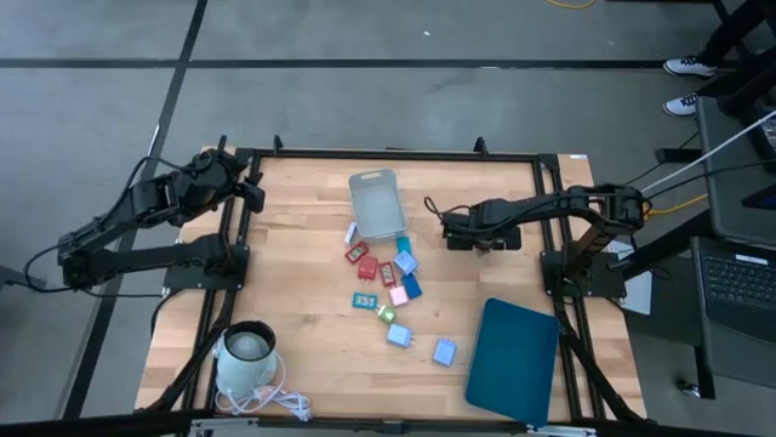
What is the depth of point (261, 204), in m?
0.79
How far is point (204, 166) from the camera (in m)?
0.68
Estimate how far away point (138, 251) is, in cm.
83.6
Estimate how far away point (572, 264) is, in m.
0.90
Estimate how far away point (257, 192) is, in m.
0.78
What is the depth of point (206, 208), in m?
0.74
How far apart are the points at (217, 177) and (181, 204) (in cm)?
7.7
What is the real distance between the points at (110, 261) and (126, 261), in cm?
2.8
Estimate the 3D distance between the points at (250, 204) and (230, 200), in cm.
5.2
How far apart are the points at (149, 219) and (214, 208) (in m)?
0.13
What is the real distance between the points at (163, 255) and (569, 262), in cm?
92.6
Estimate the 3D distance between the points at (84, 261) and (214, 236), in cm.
25.8
